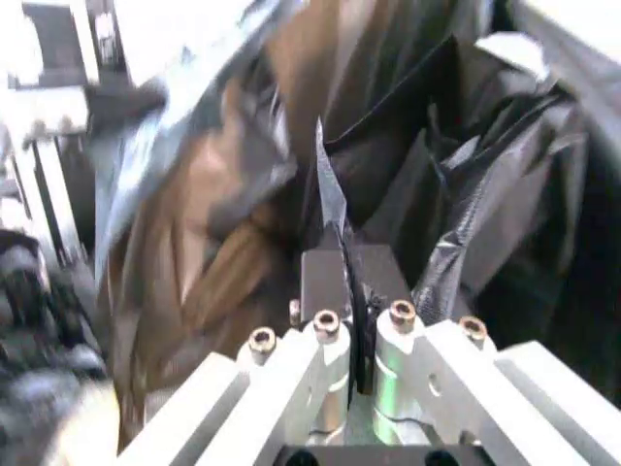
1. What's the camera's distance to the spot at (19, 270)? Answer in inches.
around 32.5 in
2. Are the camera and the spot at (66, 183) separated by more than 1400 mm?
no
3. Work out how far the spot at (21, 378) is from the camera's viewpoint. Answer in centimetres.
around 74.4 cm
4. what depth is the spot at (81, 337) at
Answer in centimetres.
around 80.6 cm
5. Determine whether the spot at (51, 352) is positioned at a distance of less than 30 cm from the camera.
no
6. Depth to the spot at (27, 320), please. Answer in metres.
around 0.819 m
